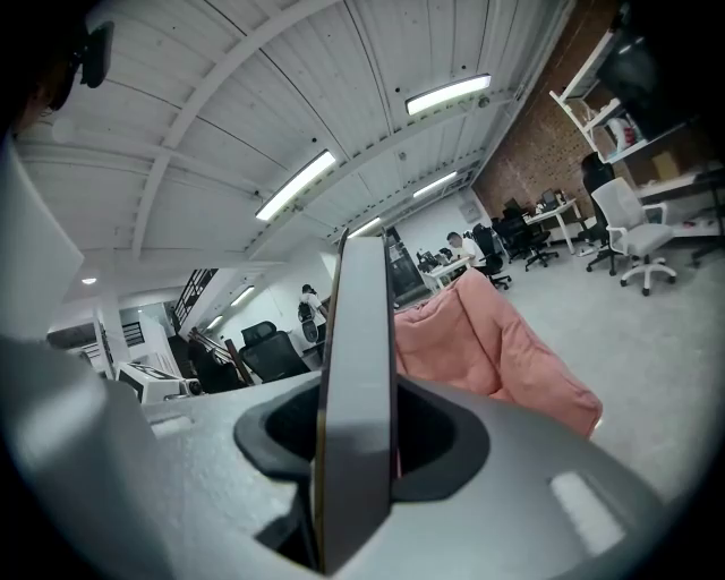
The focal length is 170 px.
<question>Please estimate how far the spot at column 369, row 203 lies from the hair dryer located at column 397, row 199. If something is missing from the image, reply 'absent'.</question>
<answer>absent</answer>
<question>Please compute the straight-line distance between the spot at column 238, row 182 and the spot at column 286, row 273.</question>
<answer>about 282 cm</answer>
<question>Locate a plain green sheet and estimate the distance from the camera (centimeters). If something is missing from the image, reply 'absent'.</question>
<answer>absent</answer>
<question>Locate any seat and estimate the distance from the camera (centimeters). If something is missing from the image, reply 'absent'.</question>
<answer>column 499, row 341, 53 cm</answer>
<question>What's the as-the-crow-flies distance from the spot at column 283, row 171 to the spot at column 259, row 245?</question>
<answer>about 159 cm</answer>
